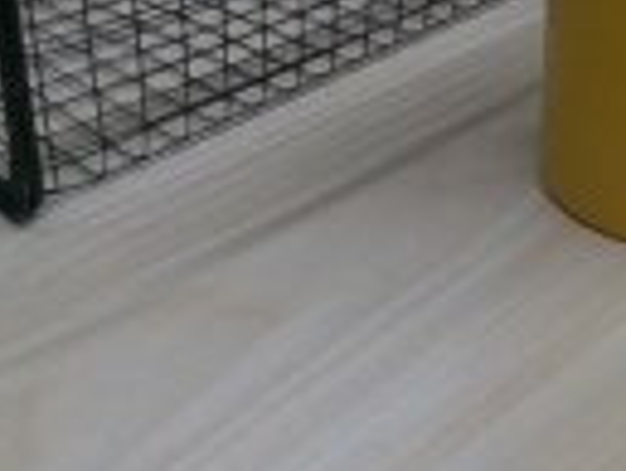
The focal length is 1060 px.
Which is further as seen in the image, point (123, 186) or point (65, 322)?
point (123, 186)

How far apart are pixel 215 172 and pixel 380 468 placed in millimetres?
106

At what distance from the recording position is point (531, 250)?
238 mm

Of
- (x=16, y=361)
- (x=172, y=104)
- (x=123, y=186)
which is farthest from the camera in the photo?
(x=172, y=104)

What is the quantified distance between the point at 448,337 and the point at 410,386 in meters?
0.017

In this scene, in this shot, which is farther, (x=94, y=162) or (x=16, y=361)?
(x=94, y=162)

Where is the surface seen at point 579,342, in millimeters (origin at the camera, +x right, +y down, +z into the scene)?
(53, 22, 212)

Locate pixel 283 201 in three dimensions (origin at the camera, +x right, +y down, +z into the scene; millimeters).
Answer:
(-7, -8, 254)

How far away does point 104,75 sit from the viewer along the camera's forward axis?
12.15 inches

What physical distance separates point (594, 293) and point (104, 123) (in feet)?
0.449

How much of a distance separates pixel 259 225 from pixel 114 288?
39 mm

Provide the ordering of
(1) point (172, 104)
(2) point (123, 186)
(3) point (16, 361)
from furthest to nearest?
1. (1) point (172, 104)
2. (2) point (123, 186)
3. (3) point (16, 361)

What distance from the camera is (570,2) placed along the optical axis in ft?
0.738

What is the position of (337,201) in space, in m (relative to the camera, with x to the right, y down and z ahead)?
(0.005, -0.008, 0.254)

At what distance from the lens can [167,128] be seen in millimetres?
282

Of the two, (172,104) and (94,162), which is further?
(172,104)

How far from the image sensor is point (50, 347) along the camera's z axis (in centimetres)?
21.0

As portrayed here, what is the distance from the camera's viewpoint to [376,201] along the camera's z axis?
0.254 meters

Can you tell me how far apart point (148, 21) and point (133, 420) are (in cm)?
17.7

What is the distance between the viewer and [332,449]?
18.8cm

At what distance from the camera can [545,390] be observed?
0.654 ft

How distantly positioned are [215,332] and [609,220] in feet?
0.304

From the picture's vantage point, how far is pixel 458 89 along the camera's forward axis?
0.300m
